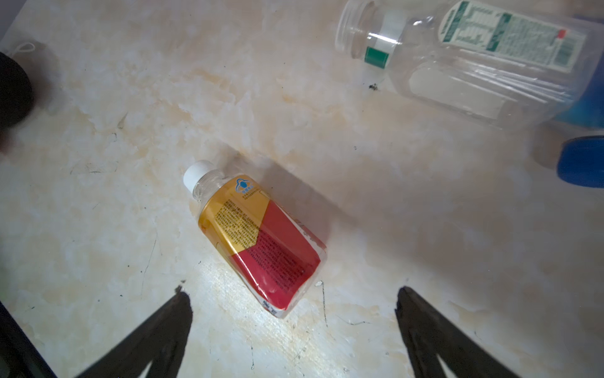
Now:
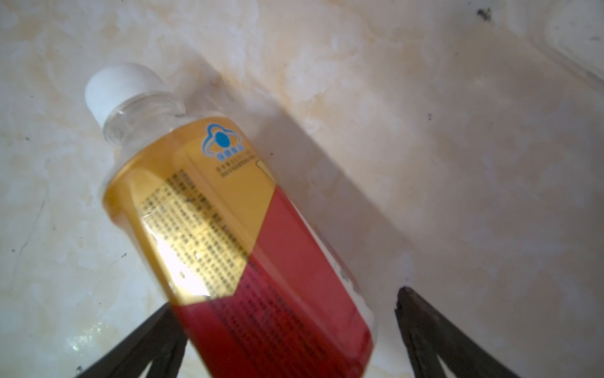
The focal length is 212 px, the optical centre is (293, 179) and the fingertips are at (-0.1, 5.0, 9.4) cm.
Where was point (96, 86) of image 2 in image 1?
[188, 174]
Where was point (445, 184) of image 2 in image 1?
[372, 183]
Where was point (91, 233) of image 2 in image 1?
[181, 253]
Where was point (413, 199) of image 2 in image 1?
[355, 196]
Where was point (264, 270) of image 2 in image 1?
[266, 232]
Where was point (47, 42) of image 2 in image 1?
[151, 156]
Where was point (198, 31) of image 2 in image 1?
[224, 133]
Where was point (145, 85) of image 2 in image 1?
[207, 168]
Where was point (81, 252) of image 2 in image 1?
[176, 265]
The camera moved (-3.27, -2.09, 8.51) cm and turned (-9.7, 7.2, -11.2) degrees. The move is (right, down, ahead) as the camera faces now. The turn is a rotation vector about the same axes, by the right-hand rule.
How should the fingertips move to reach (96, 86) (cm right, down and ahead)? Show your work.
Same point in image 1: (188, 174)
Lens distortion: small
Without the rotation = (188, 174) rotated by (9.7, -7.2, 11.2) degrees = (156, 111)
Disparity in x = 156 - 96 = 60 px
Pixels from centre = 156 - 293 = -137 px
Depth = (focal length * move right - pixels from centre * move ahead) / disparity = (212 * (-3.27) - (-137) * 8.51) / 60 = (-693.24 - (-1165.87)) / 60 = 472.63 / 60 = 7.9 cm
Right of the camera: about -7.4 cm
Down from the camera: about -3.3 cm
Offset = (right, down, depth) - fingertips = (-7.4, -3.3, 7.9) - (-0.1, 5.0, 9.4) = (-7.3, -8.3, -1.5) cm
Between the fingers? no
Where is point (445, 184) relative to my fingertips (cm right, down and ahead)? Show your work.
Same point in image 1: (372, 183)
Lens distortion: small
Without the rotation = (372, 183) rotated by (9.7, -7.2, 11.2) degrees = (345, 160)
Disparity in x = 345 - 445 = -100 px
Pixels from centre = 345 - 293 = 52 px
Depth = (focal length * move right - pixels from centre * move ahead) / disparity = (212 * (-3.27) - 52 * 8.51) / (-100) = (-693.24 - 442.52) / (-100) = -1135.76 / (-100) = 11.4 cm
Right of the camera = (x - centre x) * depth / focal length = (445 - 293) * 11.4 / 212 = 8.2 cm
Down from the camera = (y - centre y) * depth / focal length = (184 - 179) * 11.4 / 212 = 0.3 cm
Offset = (right, down, depth) - fingertips = (8.2, 0.3, 11.4) - (-0.1, 5.0, 9.4) = (8.3, -4.7, 2.0) cm
Between the fingers? no
